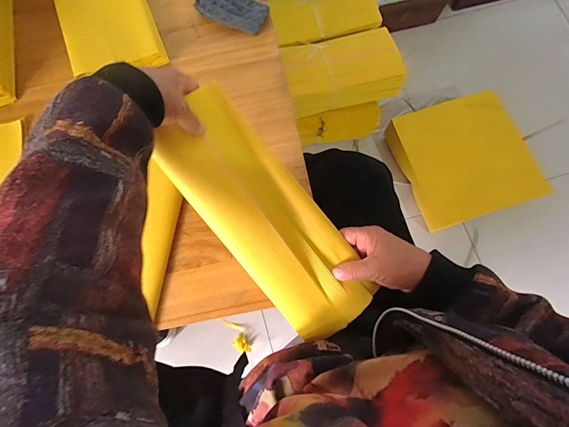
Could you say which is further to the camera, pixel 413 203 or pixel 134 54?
pixel 413 203

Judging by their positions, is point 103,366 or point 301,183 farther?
point 301,183

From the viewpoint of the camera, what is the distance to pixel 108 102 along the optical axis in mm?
228

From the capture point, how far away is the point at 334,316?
1.308ft

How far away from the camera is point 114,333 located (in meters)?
0.174

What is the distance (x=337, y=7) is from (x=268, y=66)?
429mm

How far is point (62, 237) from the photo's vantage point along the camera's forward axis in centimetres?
17.6

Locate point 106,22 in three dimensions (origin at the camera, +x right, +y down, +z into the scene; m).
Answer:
(-0.253, -0.272, 0.452)

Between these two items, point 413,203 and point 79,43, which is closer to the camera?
point 79,43

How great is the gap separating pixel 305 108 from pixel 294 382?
0.609 metres

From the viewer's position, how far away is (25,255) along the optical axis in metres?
0.164

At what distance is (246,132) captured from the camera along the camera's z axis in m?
0.392

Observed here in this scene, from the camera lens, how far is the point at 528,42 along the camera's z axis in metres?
1.167

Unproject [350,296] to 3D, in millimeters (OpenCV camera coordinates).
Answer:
(78, 99, 399)

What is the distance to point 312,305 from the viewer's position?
39.3 cm

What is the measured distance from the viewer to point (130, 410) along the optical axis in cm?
14.9

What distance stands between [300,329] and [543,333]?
9.41 inches

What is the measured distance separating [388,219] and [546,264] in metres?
0.950

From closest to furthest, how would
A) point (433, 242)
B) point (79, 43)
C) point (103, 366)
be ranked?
point (103, 366)
point (79, 43)
point (433, 242)

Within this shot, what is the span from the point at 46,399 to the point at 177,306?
282mm

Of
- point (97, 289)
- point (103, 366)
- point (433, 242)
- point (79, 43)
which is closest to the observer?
point (103, 366)

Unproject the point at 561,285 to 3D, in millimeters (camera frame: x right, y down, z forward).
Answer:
(885, 229, 1104)

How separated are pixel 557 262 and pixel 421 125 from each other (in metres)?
0.688
